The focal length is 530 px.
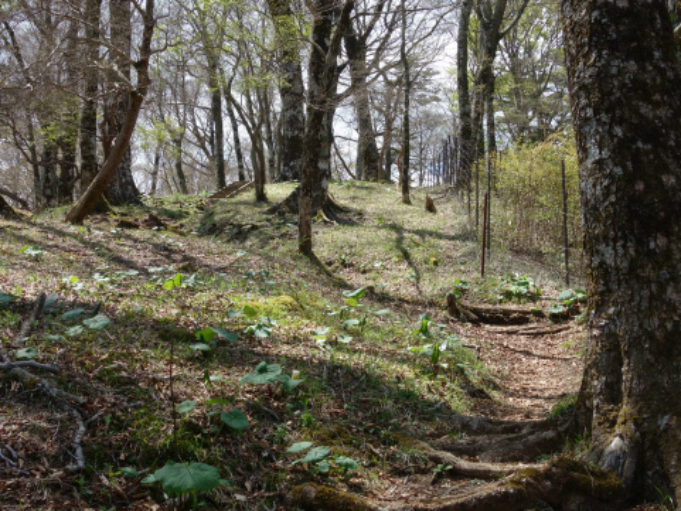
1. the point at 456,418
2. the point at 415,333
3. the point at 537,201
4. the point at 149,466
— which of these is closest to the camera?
the point at 149,466

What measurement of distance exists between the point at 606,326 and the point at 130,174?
14.8 metres

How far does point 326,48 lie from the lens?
1073 cm

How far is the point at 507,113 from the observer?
83.7ft

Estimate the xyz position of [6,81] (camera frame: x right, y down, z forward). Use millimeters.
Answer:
(-5683, -2956, 9104)

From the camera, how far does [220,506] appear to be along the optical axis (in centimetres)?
247

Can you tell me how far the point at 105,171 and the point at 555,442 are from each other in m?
8.90

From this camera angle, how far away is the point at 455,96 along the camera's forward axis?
25764mm

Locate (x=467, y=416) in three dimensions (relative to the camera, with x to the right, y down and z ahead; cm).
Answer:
(97, 123, 394)

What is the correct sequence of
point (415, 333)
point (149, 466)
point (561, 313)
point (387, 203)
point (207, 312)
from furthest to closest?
1. point (387, 203)
2. point (561, 313)
3. point (415, 333)
4. point (207, 312)
5. point (149, 466)

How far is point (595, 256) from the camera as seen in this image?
2911 millimetres

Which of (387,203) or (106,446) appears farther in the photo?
(387,203)

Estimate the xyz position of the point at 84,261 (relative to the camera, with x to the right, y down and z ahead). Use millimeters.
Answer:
(-3373, 80, 6974)

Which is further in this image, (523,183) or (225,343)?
(523,183)

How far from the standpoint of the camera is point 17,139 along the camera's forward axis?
19599mm

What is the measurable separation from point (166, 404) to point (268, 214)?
9837 millimetres

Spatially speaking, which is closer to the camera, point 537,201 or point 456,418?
point 456,418

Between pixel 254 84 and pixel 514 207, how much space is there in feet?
21.7

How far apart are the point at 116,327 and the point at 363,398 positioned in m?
1.99

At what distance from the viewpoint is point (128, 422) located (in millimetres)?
2858

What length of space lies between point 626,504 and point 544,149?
34.2ft

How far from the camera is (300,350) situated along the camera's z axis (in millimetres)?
4566

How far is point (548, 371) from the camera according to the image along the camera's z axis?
5.55 metres
